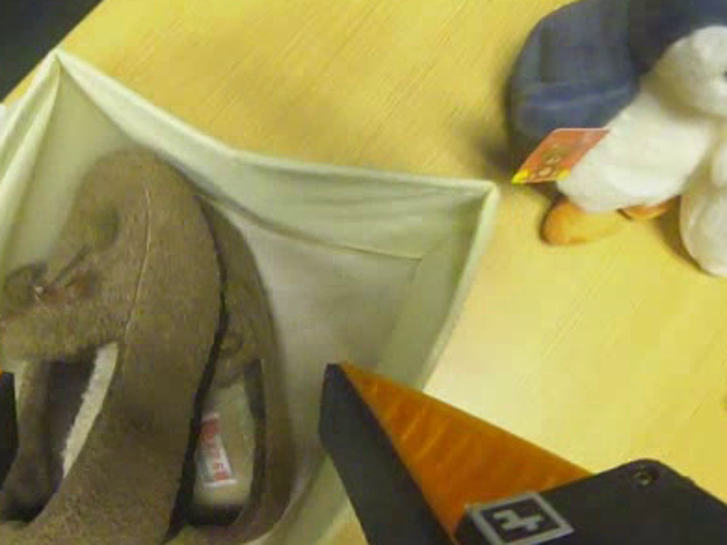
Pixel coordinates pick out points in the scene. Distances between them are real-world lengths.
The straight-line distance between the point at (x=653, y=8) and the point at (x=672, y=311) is 23.9 cm.
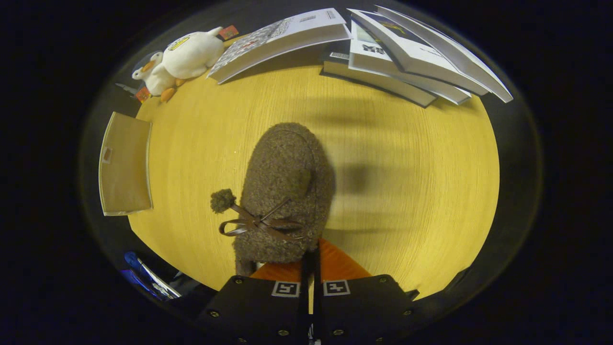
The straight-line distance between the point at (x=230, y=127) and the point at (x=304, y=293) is 22.7 cm.
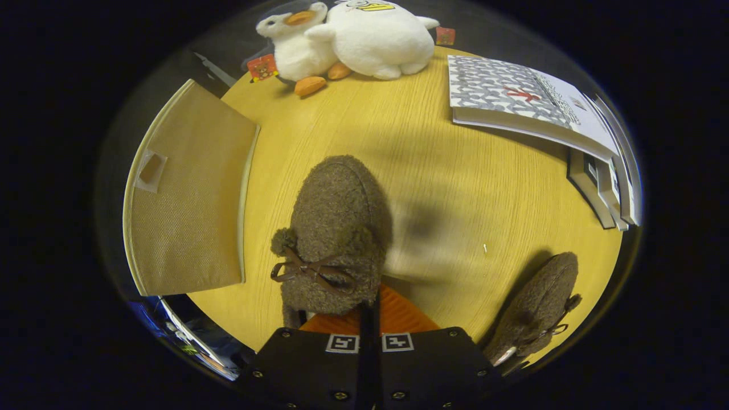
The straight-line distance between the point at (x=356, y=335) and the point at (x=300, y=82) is 31.7 cm.
